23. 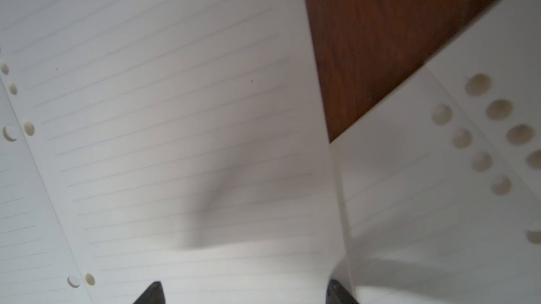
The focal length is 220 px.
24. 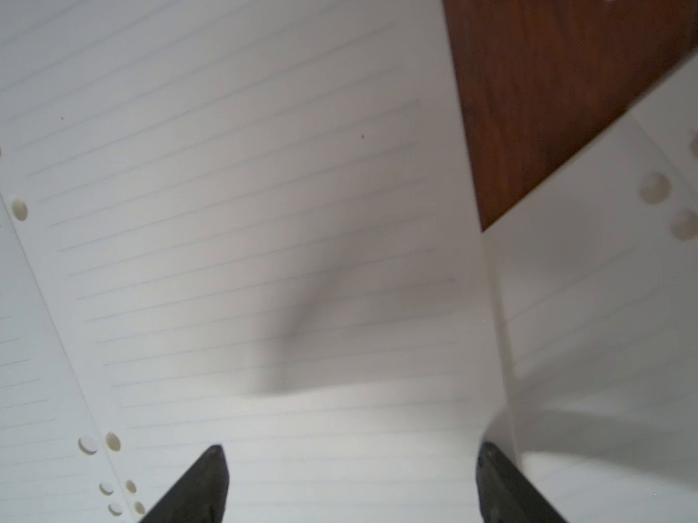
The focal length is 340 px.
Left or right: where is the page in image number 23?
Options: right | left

left

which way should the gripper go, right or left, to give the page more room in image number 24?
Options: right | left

right

